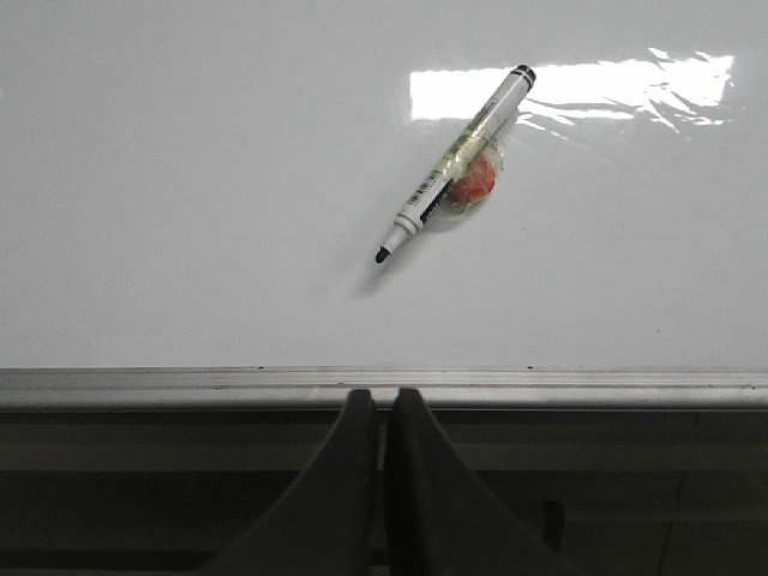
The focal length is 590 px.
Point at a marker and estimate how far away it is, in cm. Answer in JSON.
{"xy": [499, 108], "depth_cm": 31.7}
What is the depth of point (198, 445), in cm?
31.0
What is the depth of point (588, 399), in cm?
29.8
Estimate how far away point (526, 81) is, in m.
0.320
